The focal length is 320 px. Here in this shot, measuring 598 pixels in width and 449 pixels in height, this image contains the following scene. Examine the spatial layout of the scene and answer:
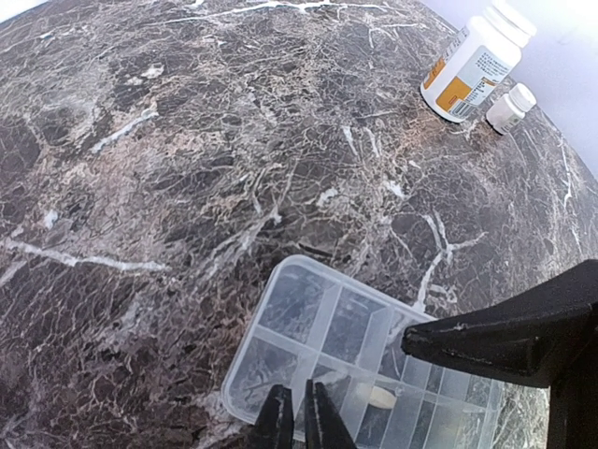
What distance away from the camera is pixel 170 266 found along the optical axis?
0.414 ft

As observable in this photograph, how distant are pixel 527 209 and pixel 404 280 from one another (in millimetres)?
166

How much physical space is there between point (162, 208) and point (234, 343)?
6.7 centimetres

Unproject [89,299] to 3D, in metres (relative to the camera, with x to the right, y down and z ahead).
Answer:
(-0.081, 0.030, 0.110)

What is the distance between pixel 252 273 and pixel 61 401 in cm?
9.8

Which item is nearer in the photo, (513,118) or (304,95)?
(304,95)

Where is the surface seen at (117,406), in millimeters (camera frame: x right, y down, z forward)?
(-66, 68, 96)

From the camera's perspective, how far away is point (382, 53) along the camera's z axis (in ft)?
0.842

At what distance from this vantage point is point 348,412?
11.8cm

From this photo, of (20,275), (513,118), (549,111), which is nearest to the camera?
(20,275)

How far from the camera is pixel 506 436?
131 millimetres

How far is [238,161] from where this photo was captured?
0.159 metres

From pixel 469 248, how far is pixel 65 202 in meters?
0.225

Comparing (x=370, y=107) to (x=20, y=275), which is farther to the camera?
(x=370, y=107)

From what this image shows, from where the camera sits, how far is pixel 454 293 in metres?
0.162

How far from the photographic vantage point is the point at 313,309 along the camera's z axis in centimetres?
13.6

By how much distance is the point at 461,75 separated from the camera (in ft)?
0.657

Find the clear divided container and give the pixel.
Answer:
(348, 349)
